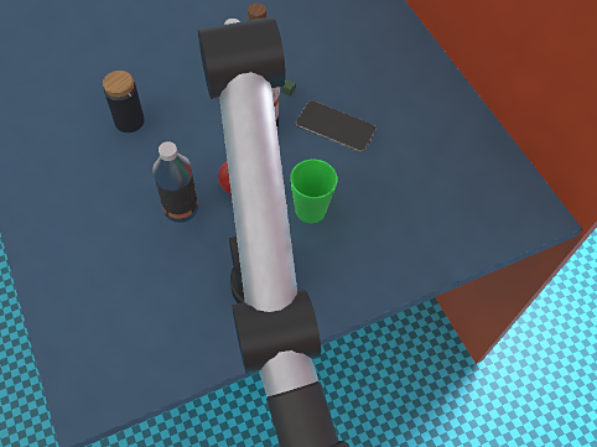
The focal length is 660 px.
[request] Okay, the phone @ x=336, y=126 versus the bottle @ x=175, y=183: which one's closer to the camera?
[reply] bottle
[request] How far does the camera sit from the cup @ x=312, y=185 (feet)? Digits only.
[reply] 4.0
[request] distance from camera to the jar @ x=123, y=100 (feet)? Digits only.
[reply] 4.1
[request] Compute the depth of the spot at pixel x=362, y=150 in camera coordinates. Report lengths in feet. Digits only.
[reply] 4.3
[request] How much farther than the spot at pixel x=167, y=181 is the spot at pixel x=191, y=86 from the camera (feet)? Digits only.
[reply] 0.9
[request] depth from camera for the spot at pixel x=191, y=271
Report lengths in feet. Digits only.
[reply] 3.9
[request] I need to know: is the spot at pixel x=401, y=268 over 7 feet from the camera?
[reply] no
